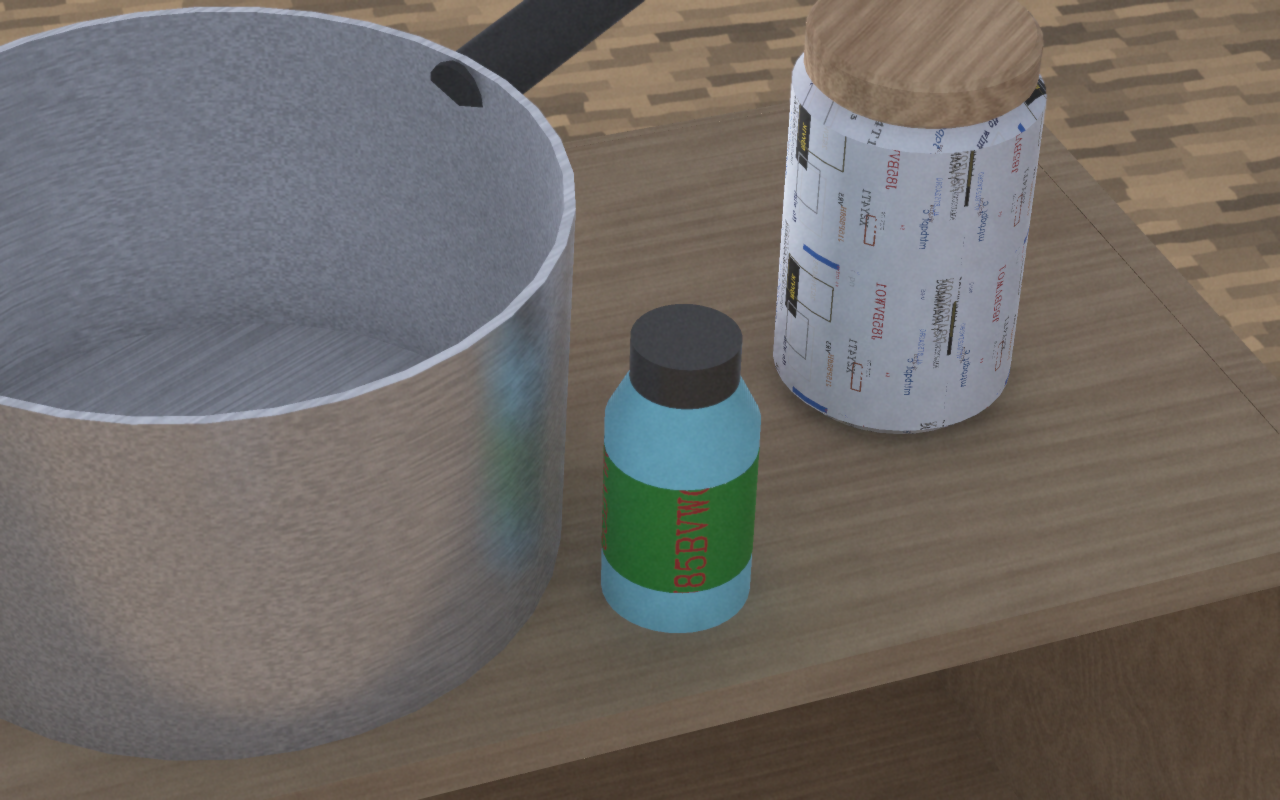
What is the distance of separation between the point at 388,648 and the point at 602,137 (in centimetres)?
30.3

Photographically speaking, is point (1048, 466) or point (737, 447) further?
point (1048, 466)

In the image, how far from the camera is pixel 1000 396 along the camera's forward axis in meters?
0.86

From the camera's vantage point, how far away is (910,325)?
31.88 inches

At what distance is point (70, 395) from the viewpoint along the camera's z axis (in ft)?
2.76

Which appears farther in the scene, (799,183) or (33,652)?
(799,183)

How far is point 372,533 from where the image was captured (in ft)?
2.27

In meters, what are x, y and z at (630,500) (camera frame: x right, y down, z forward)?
(-0.003, 0.027, 0.745)

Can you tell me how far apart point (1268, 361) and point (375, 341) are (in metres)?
2.21

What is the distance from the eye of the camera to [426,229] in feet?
2.73

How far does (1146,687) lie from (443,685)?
32.2 centimetres

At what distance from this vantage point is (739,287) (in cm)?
90.2

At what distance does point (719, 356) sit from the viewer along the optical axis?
72.5cm

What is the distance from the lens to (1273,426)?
2.787 ft

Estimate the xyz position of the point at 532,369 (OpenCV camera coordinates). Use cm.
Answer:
(-2.8, -0.8, 71.4)

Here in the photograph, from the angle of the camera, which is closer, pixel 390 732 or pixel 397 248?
pixel 390 732

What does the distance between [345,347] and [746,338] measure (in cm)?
12.8
